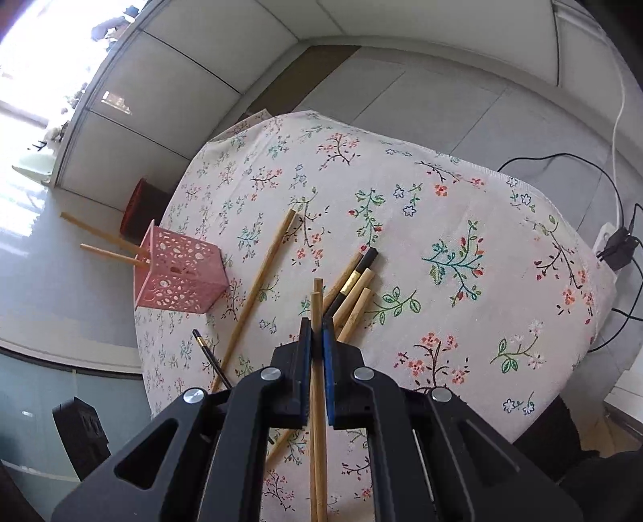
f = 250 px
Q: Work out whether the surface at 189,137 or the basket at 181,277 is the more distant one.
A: the surface at 189,137
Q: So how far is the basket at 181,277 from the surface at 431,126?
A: 55.9 cm
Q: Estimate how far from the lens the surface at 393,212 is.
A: 18.2 cm
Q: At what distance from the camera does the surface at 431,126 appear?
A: 45.2 cm
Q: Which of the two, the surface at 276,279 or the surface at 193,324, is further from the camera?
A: the surface at 193,324
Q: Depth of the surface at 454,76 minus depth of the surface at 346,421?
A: 36.3 cm
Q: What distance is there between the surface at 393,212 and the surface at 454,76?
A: 59.7 cm
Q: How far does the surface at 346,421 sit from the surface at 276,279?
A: 18.1 cm
